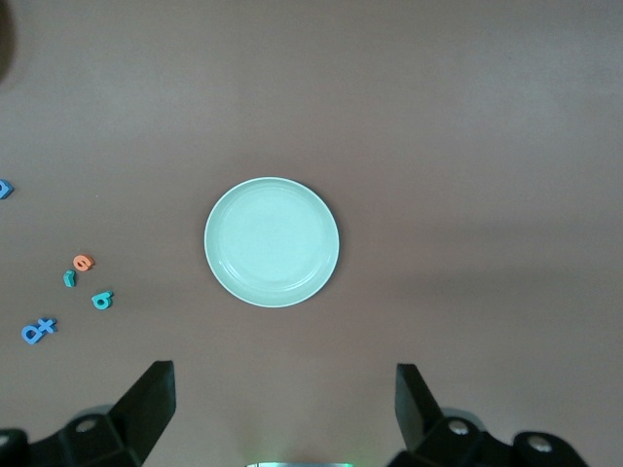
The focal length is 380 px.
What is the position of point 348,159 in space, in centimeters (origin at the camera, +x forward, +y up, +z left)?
(55.0, 11.1, -5.1)

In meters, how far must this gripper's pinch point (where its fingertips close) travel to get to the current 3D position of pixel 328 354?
0.482

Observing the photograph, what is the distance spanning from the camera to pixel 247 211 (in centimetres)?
56.4

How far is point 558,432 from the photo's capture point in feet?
2.130

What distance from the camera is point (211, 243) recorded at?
0.565 metres

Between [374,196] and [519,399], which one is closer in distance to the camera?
[374,196]

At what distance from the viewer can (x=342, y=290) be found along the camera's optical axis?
597 millimetres

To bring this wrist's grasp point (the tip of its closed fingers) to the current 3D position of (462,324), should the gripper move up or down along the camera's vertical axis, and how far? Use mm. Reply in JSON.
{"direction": "down", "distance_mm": 85}

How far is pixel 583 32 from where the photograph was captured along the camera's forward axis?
0.506m

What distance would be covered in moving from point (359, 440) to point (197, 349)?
327mm

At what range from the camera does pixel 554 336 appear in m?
0.607

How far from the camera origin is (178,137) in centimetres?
54.8

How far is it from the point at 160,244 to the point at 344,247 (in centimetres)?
28.6

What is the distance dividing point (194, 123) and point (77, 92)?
0.173 metres

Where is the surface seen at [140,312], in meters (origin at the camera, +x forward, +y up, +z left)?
(0.614, -0.128, 0.284)

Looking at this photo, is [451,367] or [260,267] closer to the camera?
[260,267]

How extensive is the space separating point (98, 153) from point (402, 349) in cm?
56.3

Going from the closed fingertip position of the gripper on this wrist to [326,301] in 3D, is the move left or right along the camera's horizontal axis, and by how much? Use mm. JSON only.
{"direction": "right", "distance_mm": 31}

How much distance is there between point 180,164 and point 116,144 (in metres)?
0.099

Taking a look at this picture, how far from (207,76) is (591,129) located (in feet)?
1.808

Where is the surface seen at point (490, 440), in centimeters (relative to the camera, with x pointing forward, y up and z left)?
(10.5, -5.8, -4.9)

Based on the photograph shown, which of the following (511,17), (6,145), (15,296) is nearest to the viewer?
(511,17)

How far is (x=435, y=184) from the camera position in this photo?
0.556m

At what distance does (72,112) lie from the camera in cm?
54.3

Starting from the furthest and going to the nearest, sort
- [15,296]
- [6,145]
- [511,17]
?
[15,296] → [6,145] → [511,17]

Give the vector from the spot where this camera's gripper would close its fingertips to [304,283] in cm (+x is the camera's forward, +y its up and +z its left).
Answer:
(41.9, -1.5, 0.4)

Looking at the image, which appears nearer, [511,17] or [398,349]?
[511,17]
